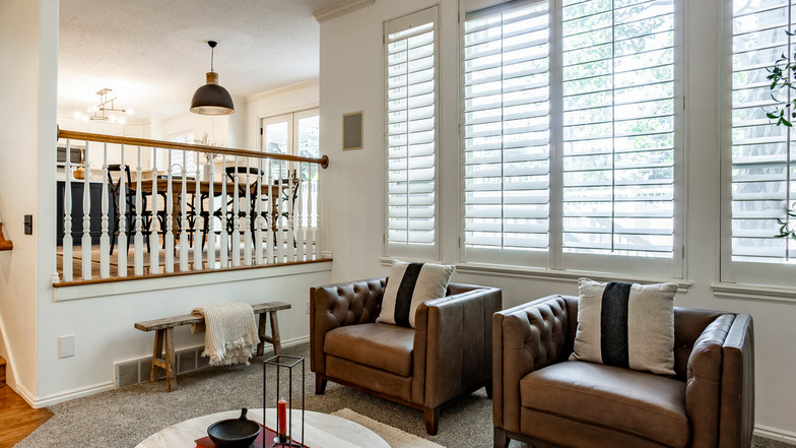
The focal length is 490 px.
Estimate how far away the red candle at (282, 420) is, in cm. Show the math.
Edges: (281, 399), (281, 436)
True size ≈ 12.7 cm
Size in the image = 436 − 399 = 37 px
Distance from the camera = focal length × true size ÷ size in the image = 490 × 12.7 ÷ 37 = 168.2 cm
